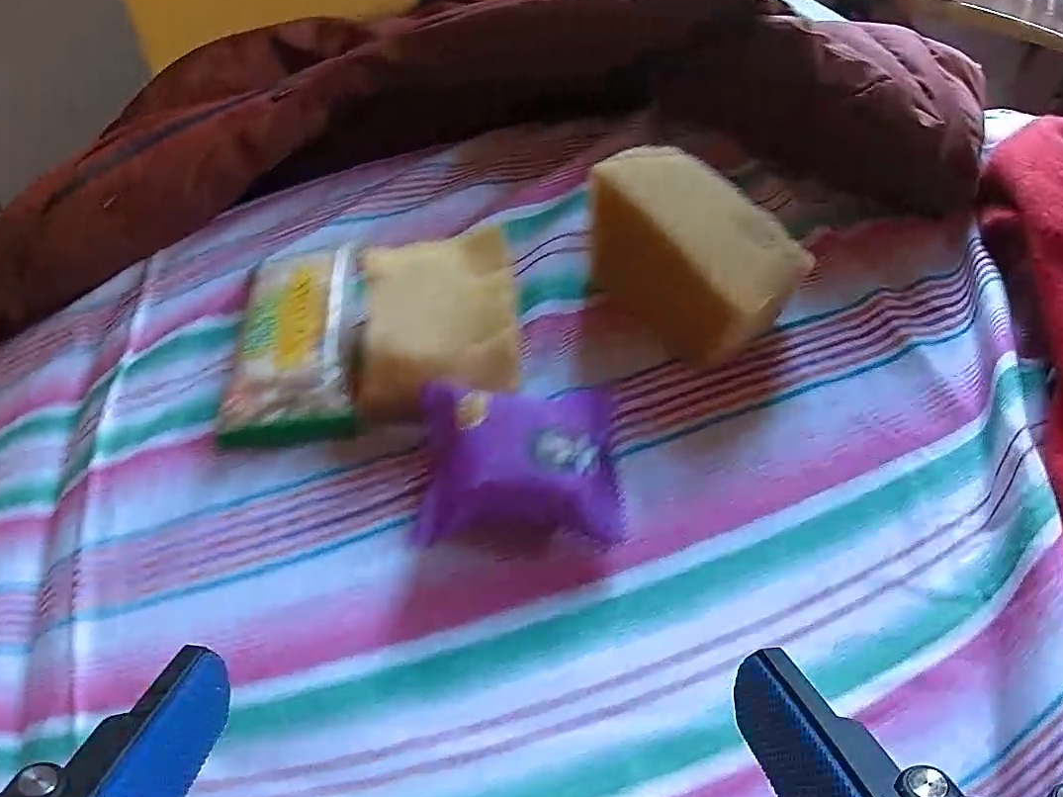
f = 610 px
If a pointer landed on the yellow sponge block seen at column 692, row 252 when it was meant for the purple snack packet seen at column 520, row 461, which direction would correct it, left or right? left
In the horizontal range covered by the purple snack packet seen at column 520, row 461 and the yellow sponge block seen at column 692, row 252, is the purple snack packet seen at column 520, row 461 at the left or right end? left
